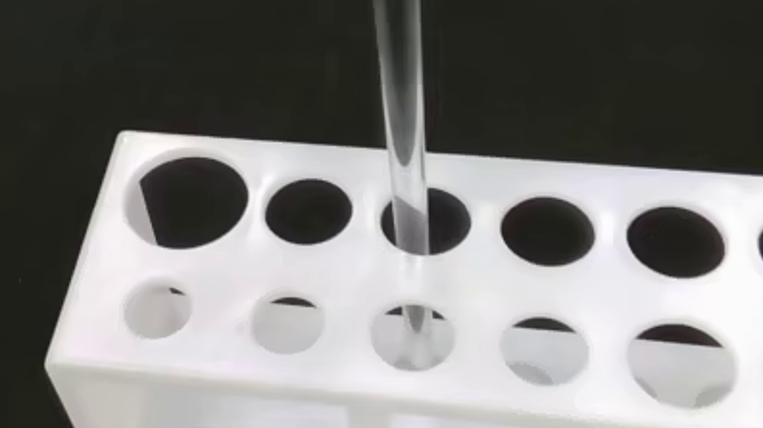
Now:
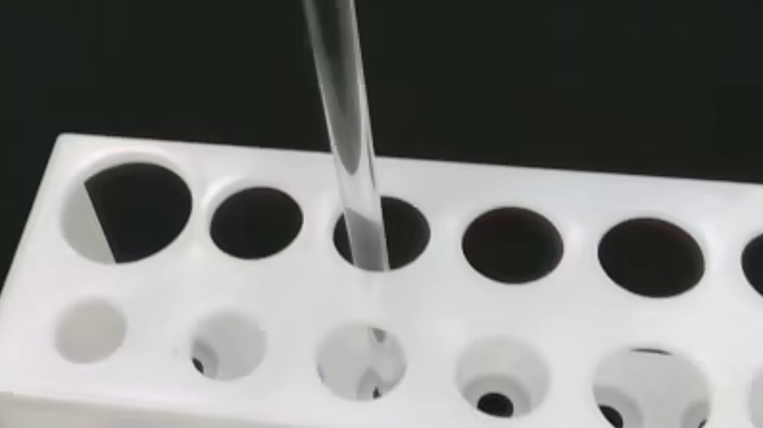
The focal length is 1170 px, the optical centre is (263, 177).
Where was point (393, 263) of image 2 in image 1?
[435, 249]
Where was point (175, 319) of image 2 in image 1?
[237, 298]
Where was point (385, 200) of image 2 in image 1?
[431, 191]
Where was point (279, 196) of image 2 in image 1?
[330, 188]
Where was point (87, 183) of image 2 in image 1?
[145, 179]
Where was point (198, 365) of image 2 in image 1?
[259, 341]
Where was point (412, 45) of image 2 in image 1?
[431, 59]
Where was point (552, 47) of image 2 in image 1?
[564, 61]
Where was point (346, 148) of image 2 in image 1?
[401, 143]
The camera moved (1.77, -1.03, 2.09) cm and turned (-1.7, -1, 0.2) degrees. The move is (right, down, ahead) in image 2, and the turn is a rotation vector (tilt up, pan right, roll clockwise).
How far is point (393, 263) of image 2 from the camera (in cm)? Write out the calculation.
In image 1: (435, 249)
Lens distortion: small
With the camera's turn undone = (435, 249) rotated by (1.7, 1, -0.2) degrees = (456, 214)
Shift in x = 456 − 393 = 63 px
Pixels from centre = 456 − 263 = 193 px
Depth = (focal length × move right − pixels from centre × move ahead) / shift = (1170 × 1.77 − 193 × 2.09) / 63 = (2070.9 − 403.37) / 63 = 1667.53 / 63 = 26.5 cm
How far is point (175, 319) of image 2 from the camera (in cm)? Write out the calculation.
In image 1: (237, 298)
Lens distortion: small
With the camera's turn undone = (237, 298) rotated by (1.7, 1, -0.2) degrees = (258, 263)
Shift in x = 258 − 175 = 83 px
Pixels from centre = 258 − 263 = -5 px
Depth = (focal length × move right − pixels from centre × move ahead) / shift = (1170 × 1.77 − (-5) × 2.09) / 83 = (2070.9 − (-10.45)) / 83 = 2081.35 / 83 = 25.1 cm
